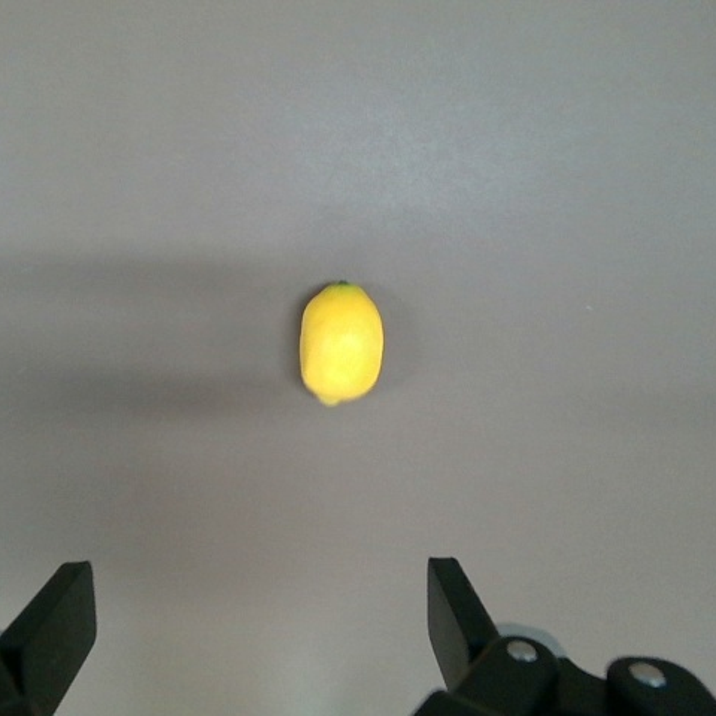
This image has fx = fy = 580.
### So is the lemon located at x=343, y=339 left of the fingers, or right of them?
Right.

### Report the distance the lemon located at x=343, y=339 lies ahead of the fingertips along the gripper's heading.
About 9.5 inches.

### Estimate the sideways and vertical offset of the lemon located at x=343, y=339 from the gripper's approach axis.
1.7 inches right / 1.8 inches up.

